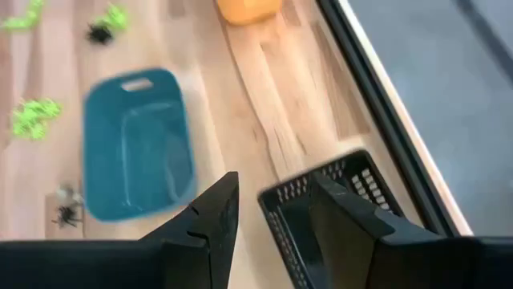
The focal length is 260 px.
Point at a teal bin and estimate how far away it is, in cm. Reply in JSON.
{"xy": [139, 172], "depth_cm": 30.5}
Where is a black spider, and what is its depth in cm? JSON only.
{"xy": [100, 34], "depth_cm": 37.7}
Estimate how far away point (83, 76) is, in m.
0.36
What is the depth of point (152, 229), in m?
0.29
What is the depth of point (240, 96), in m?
0.33
